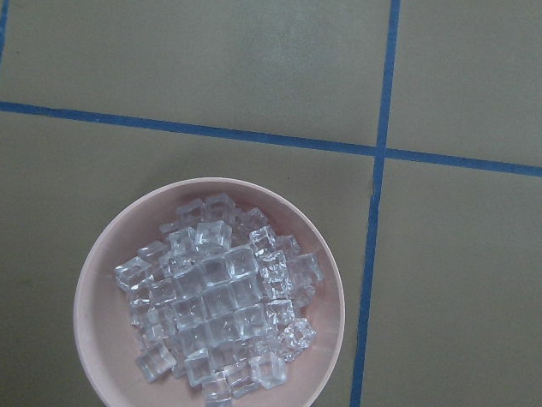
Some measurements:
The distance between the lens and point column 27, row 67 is 40.9 centimeters.
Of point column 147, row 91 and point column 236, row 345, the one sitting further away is point column 147, row 91.
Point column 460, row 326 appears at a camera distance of 39.6 centimeters.
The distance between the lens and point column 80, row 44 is 41.1 centimeters.
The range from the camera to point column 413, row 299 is 39.8 centimeters.
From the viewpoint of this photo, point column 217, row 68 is 41.2 centimeters away.
